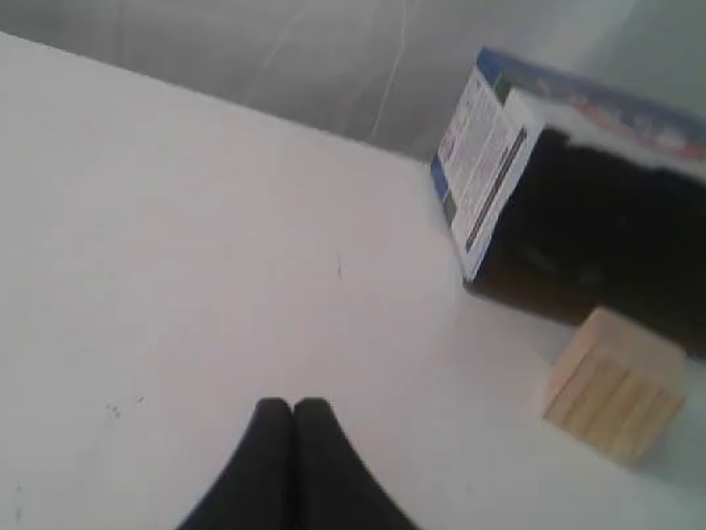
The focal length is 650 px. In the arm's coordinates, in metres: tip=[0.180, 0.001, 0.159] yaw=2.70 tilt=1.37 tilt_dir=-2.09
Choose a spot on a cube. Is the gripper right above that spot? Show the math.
Cube: at (614, 385)
Where the gripper would land: below the image
Offset right in the image ~ 0.257 m
Offset up in the image ~ 0.221 m
Image right, in the arm's axes = (cos(yaw), sin(yaw)) = (cos(2.70), sin(2.70)) = (-0.904, 0.427)
Image up, in the arm's axes = (-sin(yaw), cos(yaw)) = (-0.427, -0.904)
Move = offset right * image right + offset up * image up = 0.257 * (-0.904, 0.427) + 0.221 * (-0.427, -0.904) = (-0.327, -0.090) m
Target = tip + move = (0.180, 0.001) + (-0.327, -0.090) = (-0.147, -0.089) m
Distance to move = sqrt((-0.327)**2 + (-0.090)**2) = 0.339 m
Lined up (within 0.02 m)? 0.339 >= 0.02, so no
